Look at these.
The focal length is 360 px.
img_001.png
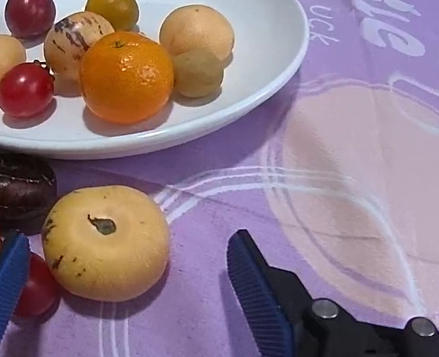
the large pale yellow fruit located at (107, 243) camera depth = 0.114 metres.
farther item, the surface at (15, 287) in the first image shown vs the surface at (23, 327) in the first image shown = The surface at (23, 327) in the first image shown.
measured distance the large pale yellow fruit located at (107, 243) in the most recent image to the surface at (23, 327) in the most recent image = 0.057 metres.
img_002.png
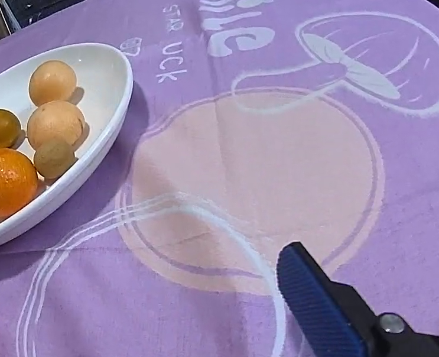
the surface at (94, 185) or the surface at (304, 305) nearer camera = The surface at (304, 305).
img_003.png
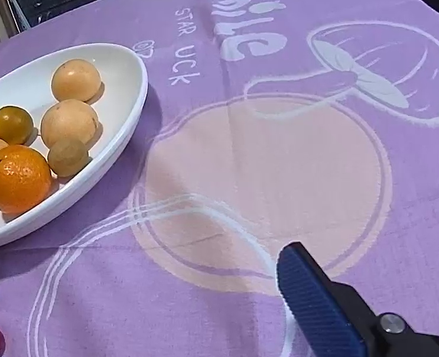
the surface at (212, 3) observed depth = 0.419 metres.
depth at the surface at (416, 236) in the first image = 0.161 metres.
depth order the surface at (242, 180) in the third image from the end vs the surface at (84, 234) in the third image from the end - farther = The surface at (242, 180) in the third image from the end.
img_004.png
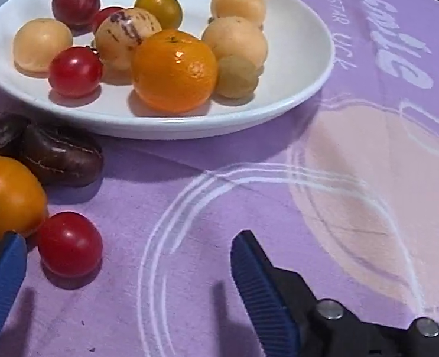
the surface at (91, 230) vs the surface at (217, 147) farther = The surface at (217, 147).
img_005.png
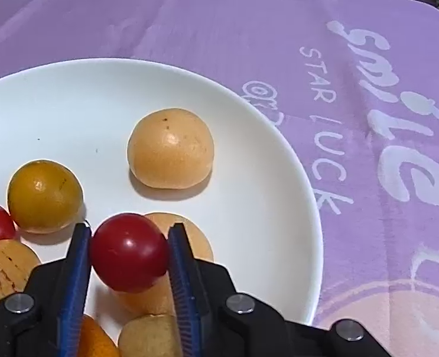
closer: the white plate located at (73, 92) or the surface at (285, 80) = The white plate located at (73, 92).
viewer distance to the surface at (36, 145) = 0.216 metres.
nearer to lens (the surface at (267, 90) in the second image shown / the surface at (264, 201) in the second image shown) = The surface at (264, 201) in the second image shown.
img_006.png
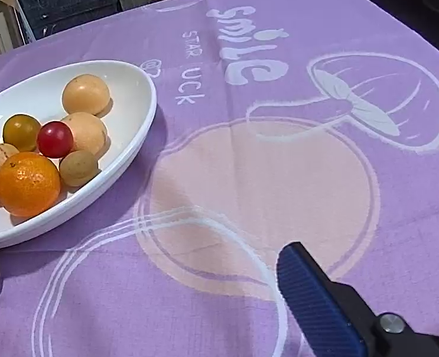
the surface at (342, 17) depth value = 0.416 metres.
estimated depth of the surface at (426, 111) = 0.262 metres.
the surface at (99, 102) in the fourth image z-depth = 0.203 metres.
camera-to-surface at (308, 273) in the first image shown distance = 0.148 metres.
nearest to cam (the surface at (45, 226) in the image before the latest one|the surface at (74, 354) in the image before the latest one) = The surface at (74, 354) in the image before the latest one.
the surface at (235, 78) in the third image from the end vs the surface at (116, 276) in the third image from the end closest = The surface at (116, 276) in the third image from the end.
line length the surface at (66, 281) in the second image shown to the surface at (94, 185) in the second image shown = 0.074 metres.
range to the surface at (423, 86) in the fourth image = 0.293 metres.
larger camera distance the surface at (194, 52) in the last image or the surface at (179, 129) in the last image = The surface at (194, 52) in the last image.
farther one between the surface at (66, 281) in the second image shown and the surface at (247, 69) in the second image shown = The surface at (247, 69) in the second image shown.
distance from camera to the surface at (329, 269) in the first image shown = 0.149 metres.
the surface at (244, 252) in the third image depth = 0.184 metres.
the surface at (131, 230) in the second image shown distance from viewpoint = 0.204 metres.
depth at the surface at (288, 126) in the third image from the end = 0.224 metres.
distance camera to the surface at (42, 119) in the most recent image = 0.352 metres.
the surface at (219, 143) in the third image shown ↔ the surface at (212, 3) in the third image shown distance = 0.261 metres.
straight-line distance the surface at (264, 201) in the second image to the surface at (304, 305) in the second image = 0.099 metres.
